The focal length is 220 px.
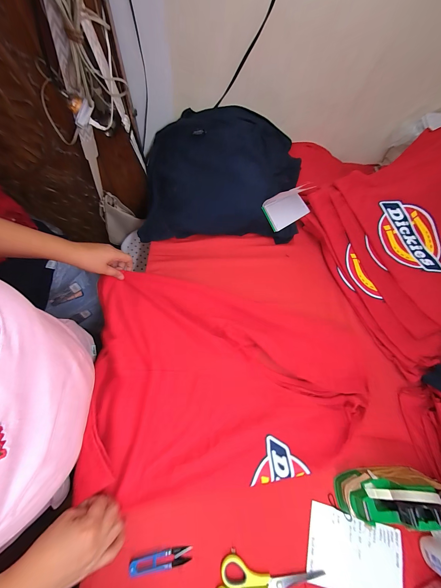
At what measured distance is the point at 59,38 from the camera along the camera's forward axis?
1.437 feet

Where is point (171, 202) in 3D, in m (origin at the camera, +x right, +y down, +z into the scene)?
(-0.143, -0.268, 0.630)

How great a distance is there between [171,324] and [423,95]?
1.026m

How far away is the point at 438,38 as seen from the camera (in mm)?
576

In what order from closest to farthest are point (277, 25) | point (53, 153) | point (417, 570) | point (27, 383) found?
1. point (27, 383)
2. point (417, 570)
3. point (277, 25)
4. point (53, 153)

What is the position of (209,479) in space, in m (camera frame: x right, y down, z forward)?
(-0.022, 0.358, 0.416)

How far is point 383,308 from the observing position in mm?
557

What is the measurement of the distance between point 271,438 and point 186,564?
0.247 meters

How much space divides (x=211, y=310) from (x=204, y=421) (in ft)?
0.796

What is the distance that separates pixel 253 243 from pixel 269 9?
0.520 m

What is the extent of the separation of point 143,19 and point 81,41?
0.818ft

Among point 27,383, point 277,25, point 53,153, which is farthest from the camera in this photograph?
point 53,153

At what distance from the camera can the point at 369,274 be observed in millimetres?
586

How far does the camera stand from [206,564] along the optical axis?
0.374m

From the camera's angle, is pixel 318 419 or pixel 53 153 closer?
pixel 318 419

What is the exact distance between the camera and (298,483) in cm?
41.7

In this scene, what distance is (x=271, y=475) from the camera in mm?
413

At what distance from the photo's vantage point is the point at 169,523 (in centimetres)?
39.6

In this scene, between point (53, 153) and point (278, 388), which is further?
point (53, 153)

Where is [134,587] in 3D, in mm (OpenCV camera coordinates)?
(-146, 496, 364)

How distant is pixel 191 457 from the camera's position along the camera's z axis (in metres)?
0.426

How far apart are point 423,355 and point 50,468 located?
2.365ft
